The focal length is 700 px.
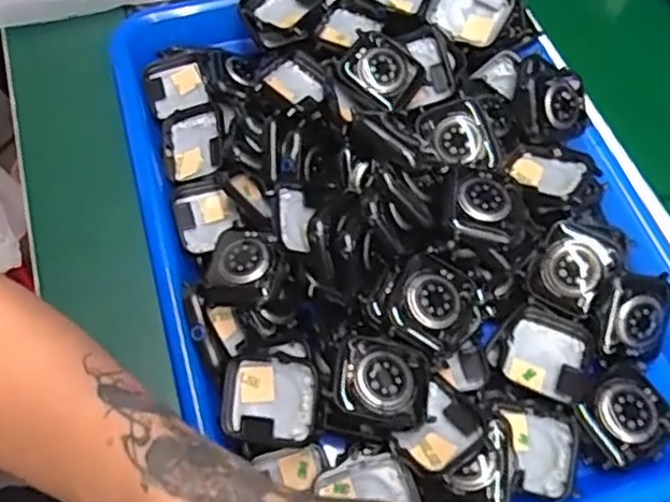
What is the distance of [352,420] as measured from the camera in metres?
0.33

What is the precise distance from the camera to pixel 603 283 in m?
0.35

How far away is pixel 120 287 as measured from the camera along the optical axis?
2.482 feet

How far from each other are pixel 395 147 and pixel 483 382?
0.380ft

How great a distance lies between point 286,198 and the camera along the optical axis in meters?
0.34

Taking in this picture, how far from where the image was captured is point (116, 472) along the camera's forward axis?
10.03 inches

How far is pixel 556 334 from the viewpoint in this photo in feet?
1.17

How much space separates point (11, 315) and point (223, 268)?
96mm

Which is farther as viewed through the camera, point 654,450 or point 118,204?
point 118,204

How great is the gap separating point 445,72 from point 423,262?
4.38 inches

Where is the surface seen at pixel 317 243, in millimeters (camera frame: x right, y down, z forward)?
(-9, -4, 326)

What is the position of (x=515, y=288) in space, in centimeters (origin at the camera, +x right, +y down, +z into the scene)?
(8.9, 1.7, 36.7)

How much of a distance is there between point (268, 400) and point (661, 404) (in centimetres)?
17.7

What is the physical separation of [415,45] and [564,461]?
215 mm

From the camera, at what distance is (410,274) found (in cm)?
33.6

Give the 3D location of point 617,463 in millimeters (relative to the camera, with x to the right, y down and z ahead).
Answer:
(120, 90, 331)

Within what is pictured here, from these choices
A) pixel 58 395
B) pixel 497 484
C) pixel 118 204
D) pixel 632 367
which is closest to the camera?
pixel 58 395

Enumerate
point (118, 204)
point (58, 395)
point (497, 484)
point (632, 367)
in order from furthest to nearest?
point (118, 204) > point (632, 367) > point (497, 484) > point (58, 395)

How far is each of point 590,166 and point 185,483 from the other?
0.25 m

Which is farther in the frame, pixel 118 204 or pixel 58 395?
pixel 118 204

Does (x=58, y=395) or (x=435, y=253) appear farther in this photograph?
(x=435, y=253)

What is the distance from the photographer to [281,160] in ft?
1.17

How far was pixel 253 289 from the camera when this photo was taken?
0.33 meters
